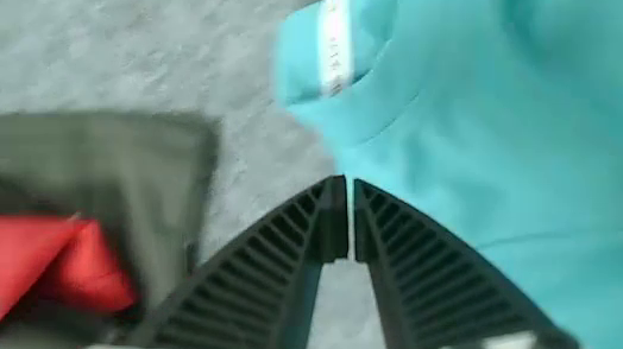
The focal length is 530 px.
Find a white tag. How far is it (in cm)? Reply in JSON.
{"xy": [338, 46], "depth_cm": 20.3}
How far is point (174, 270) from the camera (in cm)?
21.1
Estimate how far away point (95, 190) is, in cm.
23.2
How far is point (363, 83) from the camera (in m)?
0.199
